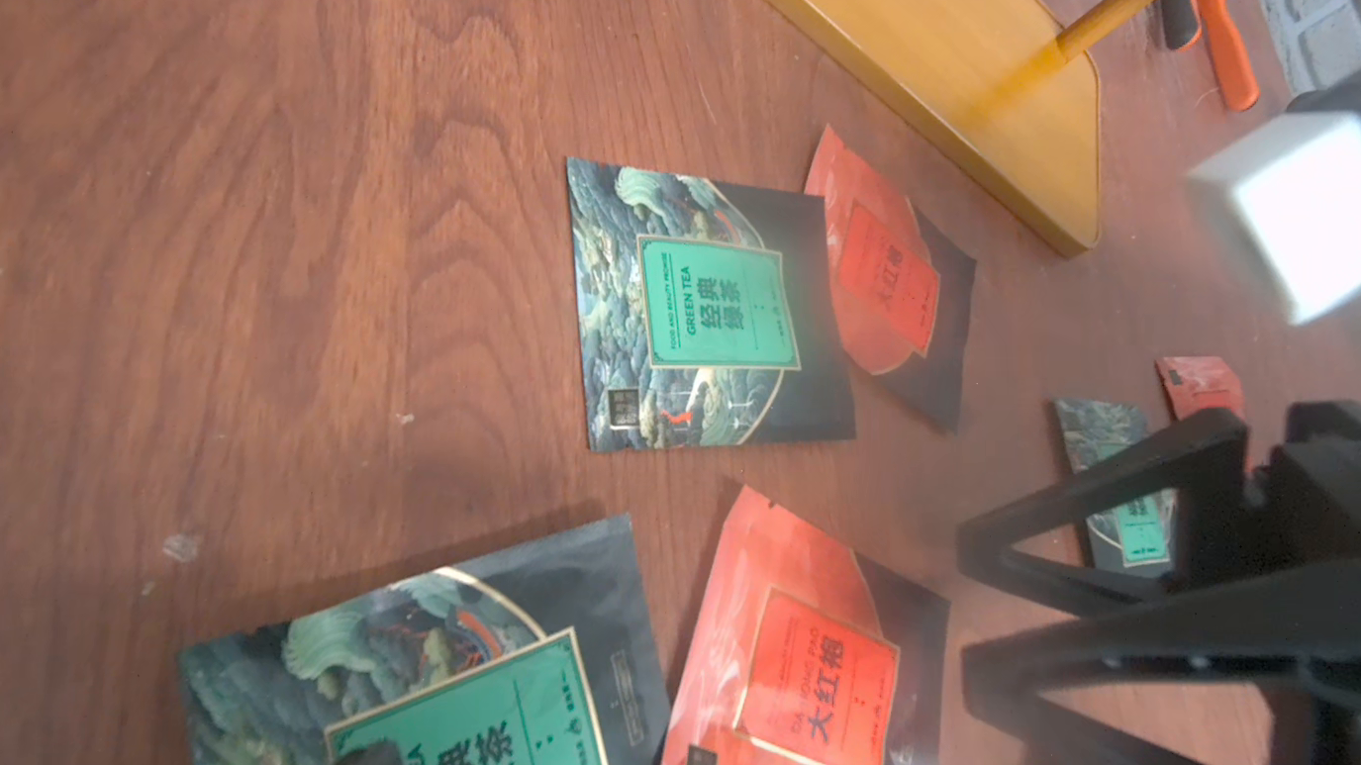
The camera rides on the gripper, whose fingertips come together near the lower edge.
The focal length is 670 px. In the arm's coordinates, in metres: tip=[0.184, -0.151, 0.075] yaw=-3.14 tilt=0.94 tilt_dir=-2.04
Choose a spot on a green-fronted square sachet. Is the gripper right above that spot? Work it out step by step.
Green-fronted square sachet: pixel (498, 737)
Going straight down, the gripper lands at: (560, 715)
Offset right in the picture ≈ -0.014 m
Offset up in the picture ≈ -0.003 m
Picture right, in the arm's axes = (cos(yaw), sin(yaw)) = (cos(-3.14), sin(-3.14)) = (-1.000, -0.002)
Picture up, in the arm's axes = (-sin(yaw), cos(yaw)) = (0.002, -1.000)
Move = offset right · picture right + offset up · picture up = -0.014 · (-1.000, -0.002) + (-0.003) · (0.002, -1.000) = (0.014, 0.003) m
New position = tip + move = (0.184, -0.151) + (0.014, 0.003) = (0.198, -0.148) m
Length of the move = √(0.014² + 0.003²) = 0.014 m
Lined up (within 0.02 m)? 0.014 < 0.02, so yes
